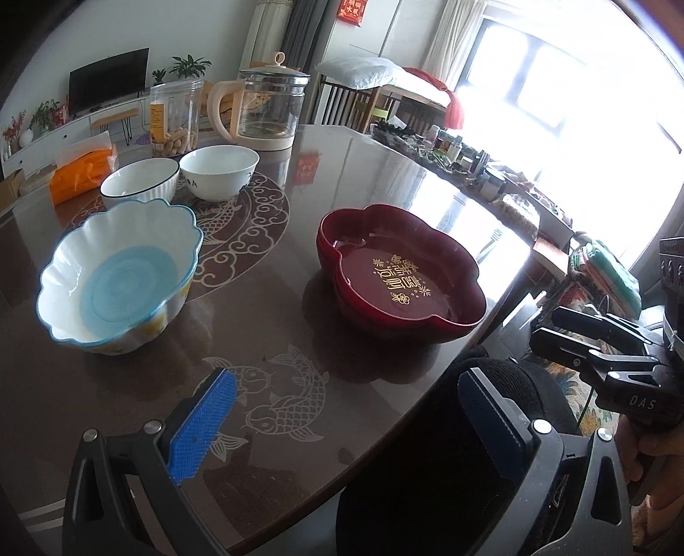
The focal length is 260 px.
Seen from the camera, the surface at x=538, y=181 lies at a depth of 87.2 in.
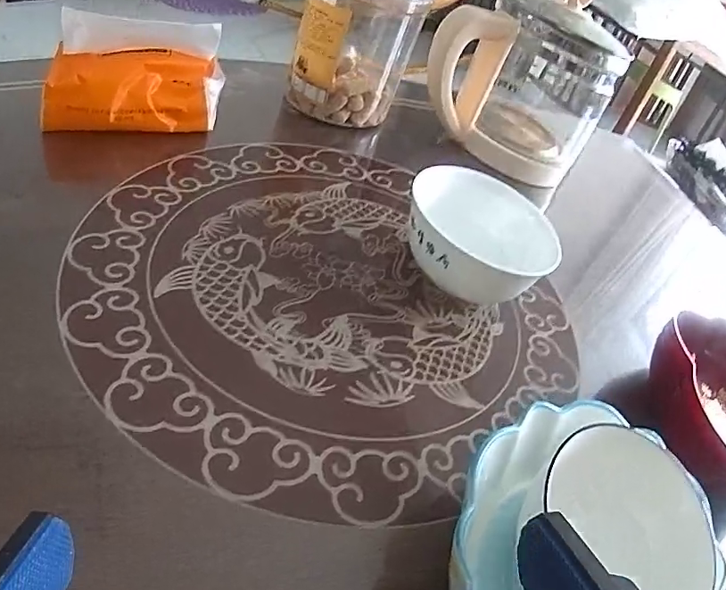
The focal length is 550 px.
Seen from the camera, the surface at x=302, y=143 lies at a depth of 18.8 in.
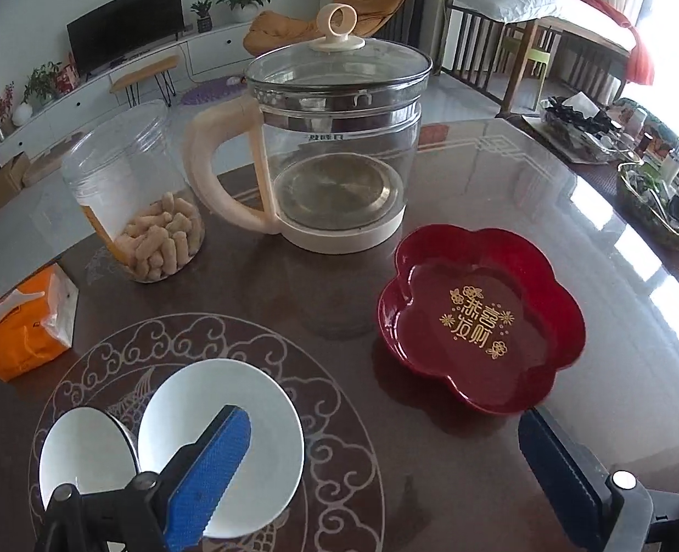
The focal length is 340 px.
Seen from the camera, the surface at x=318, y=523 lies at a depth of 7.4 in.
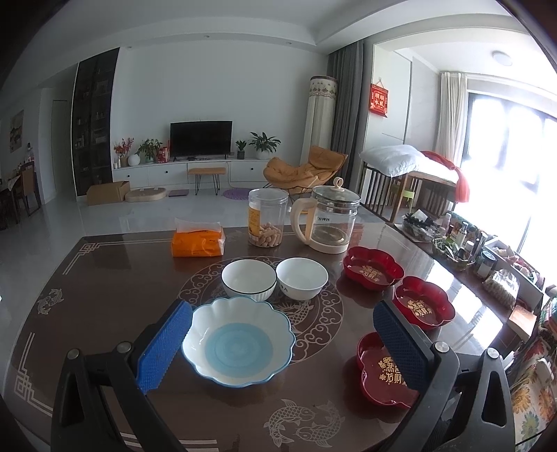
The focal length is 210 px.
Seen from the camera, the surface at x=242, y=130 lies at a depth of 105.6 in.
